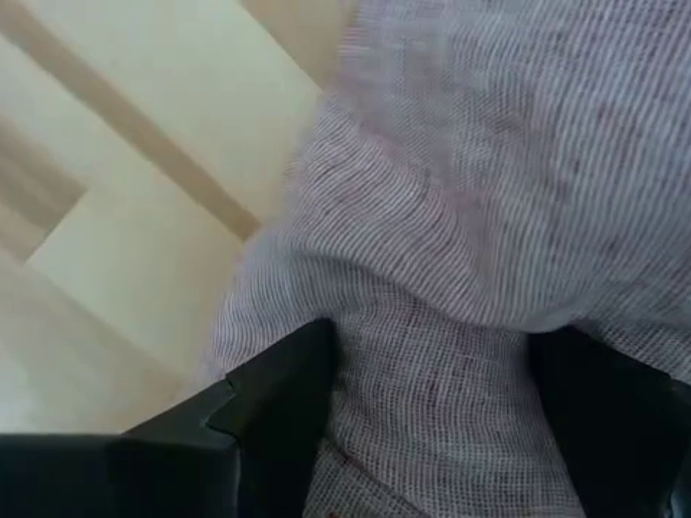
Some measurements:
Fingertips to the cloth seen at [429, 310], what's the distance? Answer in cm. Reply in plain English.

The Euclidean distance from the gripper fingertips to the cloth seen at [429, 310] is 1.5 centimeters.

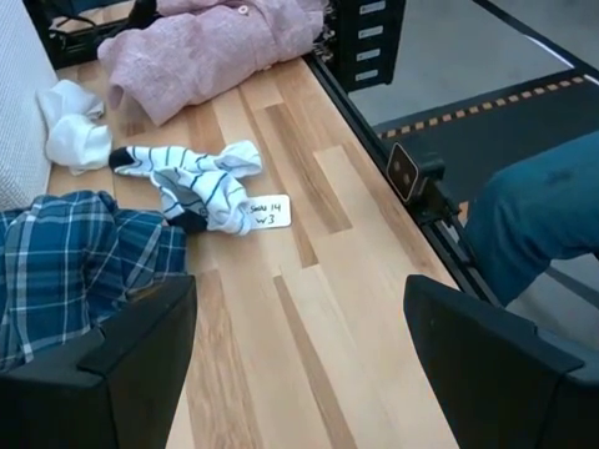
Fingertips to the paper tag, what's the distance? Answer in cm. Reply in plain English.

The Euclidean distance from the gripper fingertips to the paper tag is 29.4 centimeters.

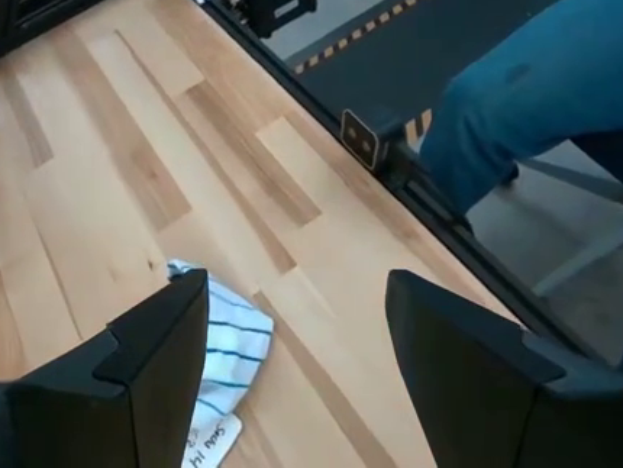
Fingertips to the sock seen at [218, 360], what's the distance? Answer in cm. Reply in plain English.

The Euclidean distance from the gripper fingertips to the sock seen at [218, 360] is 21.1 centimeters.

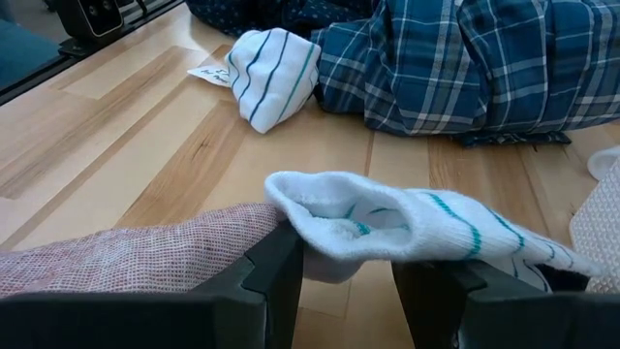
Fingertips to the striped sock seen at [341, 233], what's the distance? Answer in cm. Reply in plain English.

The Euclidean distance from the gripper fingertips to the striped sock seen at [341, 233] is 2.2 centimeters.

